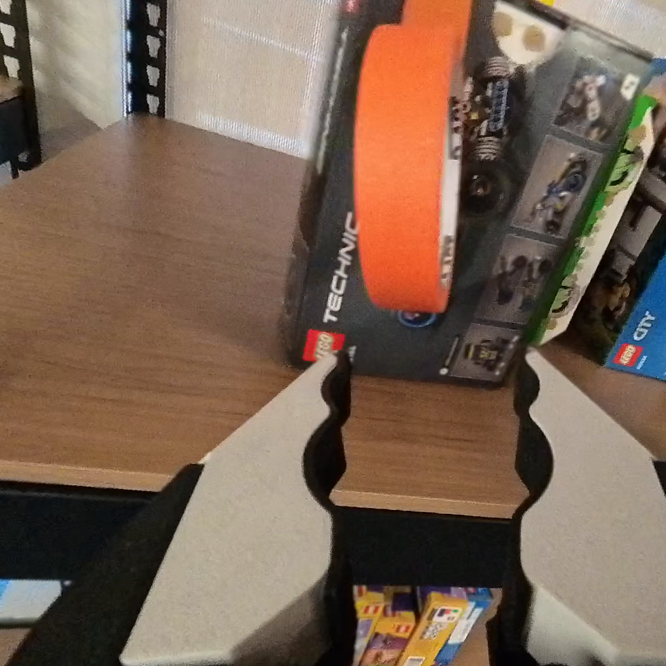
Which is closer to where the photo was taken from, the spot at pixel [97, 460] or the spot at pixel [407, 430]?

the spot at pixel [97, 460]

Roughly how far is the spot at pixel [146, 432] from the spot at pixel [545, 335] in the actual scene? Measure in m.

roughly 0.301 meters

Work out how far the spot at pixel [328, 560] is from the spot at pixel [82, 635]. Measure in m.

roughly 0.031 meters

